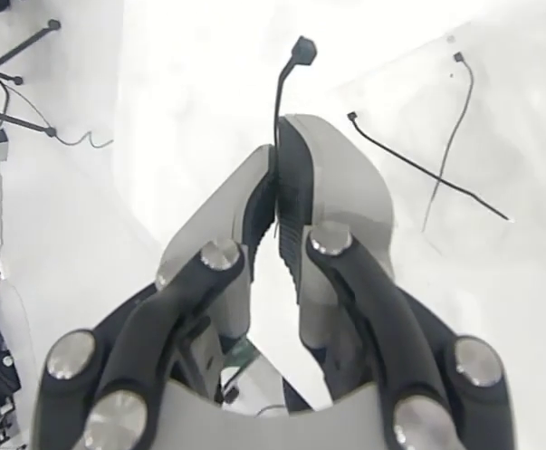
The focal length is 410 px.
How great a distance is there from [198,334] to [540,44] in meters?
0.175

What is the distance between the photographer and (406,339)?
0.242 feet

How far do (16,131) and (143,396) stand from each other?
3186mm

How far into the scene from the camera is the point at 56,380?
0.241 feet

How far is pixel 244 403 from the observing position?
170.4cm

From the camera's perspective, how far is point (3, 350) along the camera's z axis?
4.379m

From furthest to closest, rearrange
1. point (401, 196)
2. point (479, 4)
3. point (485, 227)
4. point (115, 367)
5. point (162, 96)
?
1. point (162, 96)
2. point (401, 196)
3. point (485, 227)
4. point (479, 4)
5. point (115, 367)

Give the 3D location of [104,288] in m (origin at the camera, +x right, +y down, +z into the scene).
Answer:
(-0.936, 0.323, 2.360)

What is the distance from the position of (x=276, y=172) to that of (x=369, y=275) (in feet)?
0.141

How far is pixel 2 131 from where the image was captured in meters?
2.847

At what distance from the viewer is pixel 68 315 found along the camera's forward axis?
2.897 metres

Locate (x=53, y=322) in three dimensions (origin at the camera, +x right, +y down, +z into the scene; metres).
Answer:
(-1.594, 0.666, 3.145)

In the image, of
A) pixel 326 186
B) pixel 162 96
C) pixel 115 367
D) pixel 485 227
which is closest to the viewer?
pixel 115 367

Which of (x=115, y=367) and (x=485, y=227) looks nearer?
(x=115, y=367)

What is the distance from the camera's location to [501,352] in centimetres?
22.1

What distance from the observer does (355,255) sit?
85 millimetres

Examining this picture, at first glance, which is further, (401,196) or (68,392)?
(401,196)

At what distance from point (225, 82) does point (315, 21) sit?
0.091 m

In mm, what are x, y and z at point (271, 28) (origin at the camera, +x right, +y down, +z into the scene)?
(-1, -129, 243)

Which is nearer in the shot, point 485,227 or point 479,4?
point 479,4

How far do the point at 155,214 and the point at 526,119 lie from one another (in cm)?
34.3

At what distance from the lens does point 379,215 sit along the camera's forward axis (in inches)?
3.72

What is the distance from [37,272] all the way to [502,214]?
3487mm
